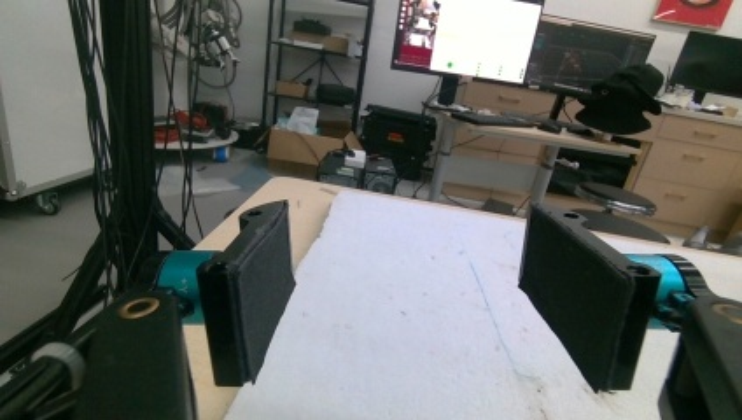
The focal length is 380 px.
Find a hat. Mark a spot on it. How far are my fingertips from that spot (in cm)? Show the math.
Where the fingertips would meet: at (403, 235), depth ≈ 11.4 cm
Hat: at (620, 100), depth ≈ 154.8 cm
Forward = object depth − fingertip depth = 154.8 − 11.4 = 143.4 cm
Right of the fingertips ≈ 101.4 cm
Down from the fingertips ≈ -45.7 cm
Distance = √(forward² + right² + down²) = √(143.4² + 101.4² + (-45.7)²) = 181.5 cm
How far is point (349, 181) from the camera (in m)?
1.572
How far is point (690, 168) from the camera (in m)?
2.658
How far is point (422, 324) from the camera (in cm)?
23.5
